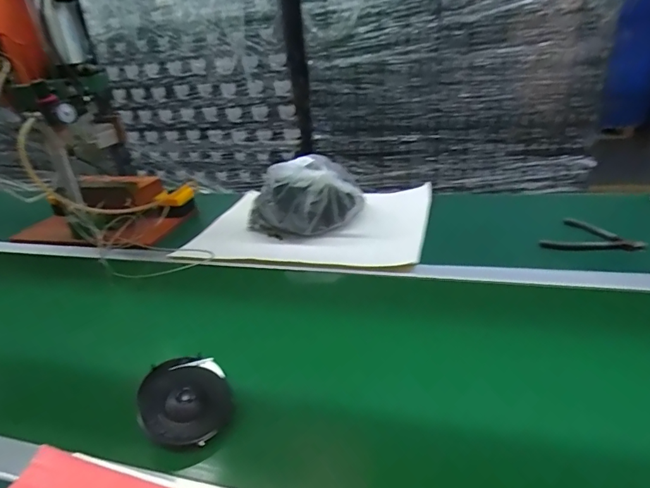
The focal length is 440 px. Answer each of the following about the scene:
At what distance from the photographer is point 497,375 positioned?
27.46 inches

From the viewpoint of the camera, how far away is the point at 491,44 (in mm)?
1778

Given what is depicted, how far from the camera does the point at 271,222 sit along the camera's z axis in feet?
2.930

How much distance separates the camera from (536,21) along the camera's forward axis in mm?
1669

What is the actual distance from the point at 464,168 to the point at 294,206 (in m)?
1.414

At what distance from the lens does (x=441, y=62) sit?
188.1cm

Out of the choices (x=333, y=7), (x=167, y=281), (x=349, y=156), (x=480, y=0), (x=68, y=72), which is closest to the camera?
(x=167, y=281)

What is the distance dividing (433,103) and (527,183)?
550 millimetres

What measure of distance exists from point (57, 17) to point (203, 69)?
4.686ft

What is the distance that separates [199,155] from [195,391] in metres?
2.318

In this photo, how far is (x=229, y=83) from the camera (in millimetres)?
2180

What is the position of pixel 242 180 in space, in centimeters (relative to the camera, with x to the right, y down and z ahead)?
(-47.4, -36.5, 253.8)

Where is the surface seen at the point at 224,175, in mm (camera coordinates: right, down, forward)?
(-583, -399, 2572)

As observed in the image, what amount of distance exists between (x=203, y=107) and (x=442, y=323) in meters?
2.027

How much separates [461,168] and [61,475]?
76.76 inches

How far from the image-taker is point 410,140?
210.1cm

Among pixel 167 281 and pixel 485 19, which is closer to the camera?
pixel 167 281

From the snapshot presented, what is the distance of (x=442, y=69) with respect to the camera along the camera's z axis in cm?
189.1

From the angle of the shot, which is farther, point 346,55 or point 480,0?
point 346,55

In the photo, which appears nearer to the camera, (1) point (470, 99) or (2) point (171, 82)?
(1) point (470, 99)

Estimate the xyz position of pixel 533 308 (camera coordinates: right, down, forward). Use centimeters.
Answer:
(31.6, 9.7, 66.9)

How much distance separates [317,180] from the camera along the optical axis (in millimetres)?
848

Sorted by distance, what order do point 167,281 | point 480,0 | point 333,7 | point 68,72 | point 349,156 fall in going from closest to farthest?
1. point 167,281
2. point 68,72
3. point 480,0
4. point 333,7
5. point 349,156
